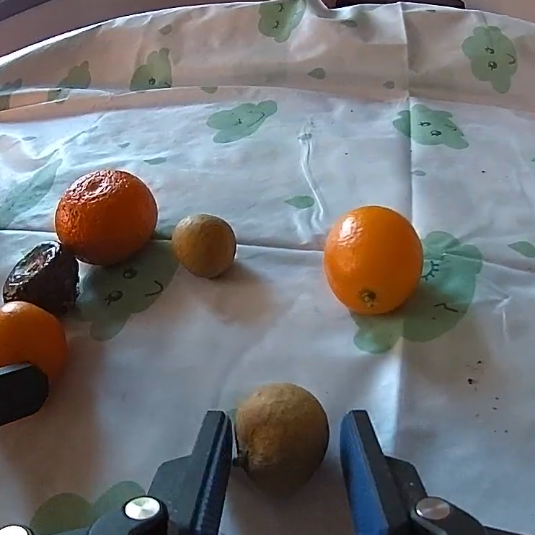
For the small brown fruit @ <283, 423>, the width is 2.3 cm.
Between the small brown fruit @ <283, 423> and the tangerine @ <375, 260>, the one that lies farther from the camera is the tangerine.
A grasp on the tangerine @ <375, 260> requires a jaw opening of about 3.4 cm.
